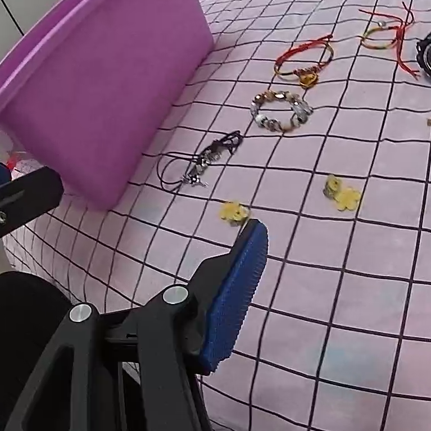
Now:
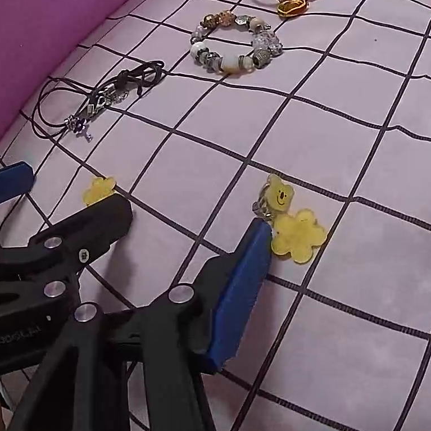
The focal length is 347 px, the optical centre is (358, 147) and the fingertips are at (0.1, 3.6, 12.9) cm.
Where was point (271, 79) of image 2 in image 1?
[312, 128]
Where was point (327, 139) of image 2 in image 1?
[351, 153]
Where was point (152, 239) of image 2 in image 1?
[273, 221]
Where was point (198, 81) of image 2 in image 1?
[267, 138]
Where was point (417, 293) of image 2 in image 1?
[409, 210]
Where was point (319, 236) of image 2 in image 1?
[358, 195]
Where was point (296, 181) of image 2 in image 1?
[340, 175]
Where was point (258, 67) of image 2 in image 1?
[302, 123]
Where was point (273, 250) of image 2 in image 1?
[338, 208]
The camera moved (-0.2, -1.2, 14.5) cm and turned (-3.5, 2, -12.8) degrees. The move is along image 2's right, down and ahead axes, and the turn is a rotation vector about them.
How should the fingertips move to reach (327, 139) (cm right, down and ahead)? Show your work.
Match in image 1: (351, 153)
Lens distortion: small
Corrected for the turn = (351, 153) rotated by (3.5, -2, 12.8) degrees = (340, 129)
Shift in x = 340 - 327 = 13 px
Pixels from centre = 340 - 358 = -18 px
Depth = (focal length · move right - pixels from centre · move ahead) / shift = (347 · (-0.2) - (-18) · 14.5) / 13 = (-69.4 - (-261)) / 13 = 191.6 / 13 = 14.7 cm
Right of the camera = (x - centre x) · depth / focal length = (327 - 358) · 14.7 / 347 = -1.3 cm
Down from the camera = (y - centre y) · depth / focal length = (139 - 147) · 14.7 / 347 = -0.3 cm
From the fingertips = (right, down, depth) - fingertips = (-1.3, -0.3, 14.7) - (0.1, 3.6, 12.9) = (-1.4, -3.9, 1.8) cm
If I closed now, would that point be between the fingertips? no
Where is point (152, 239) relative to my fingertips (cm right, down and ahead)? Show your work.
Match in image 1: (273, 221)
Lens distortion: too large to triangulate
Estimated depth ≈ 12.0 cm
Right of the camera ≈ -8.4 cm
Down from the camera ≈ 3.8 cm
From the fingertips = (right, down, depth) - fingertips = (-8.4, 3.8, 12.0) - (0.1, 3.6, 12.9) = (-8.5, 0.2, -0.9) cm
If I closed now, would that point be between the fingertips? no
